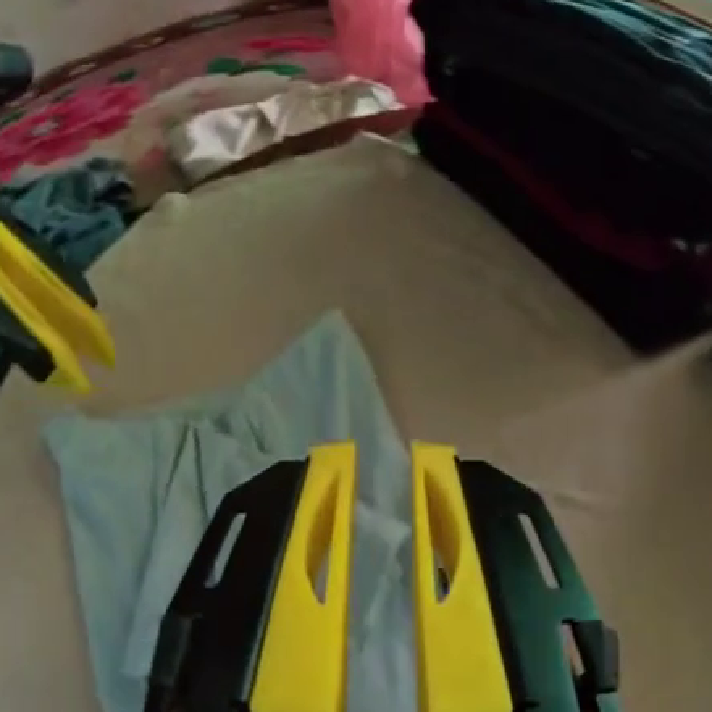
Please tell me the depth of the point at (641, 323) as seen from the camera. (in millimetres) Close to 346 millimetres.
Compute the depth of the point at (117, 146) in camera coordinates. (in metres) Somewhere near 0.905 metres.
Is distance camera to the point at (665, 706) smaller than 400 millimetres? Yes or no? Yes
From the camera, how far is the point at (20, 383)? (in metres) Estimated at 0.363 metres.
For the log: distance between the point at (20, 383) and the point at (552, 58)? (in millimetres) I get 542 millimetres.
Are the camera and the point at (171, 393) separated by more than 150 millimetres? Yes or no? Yes
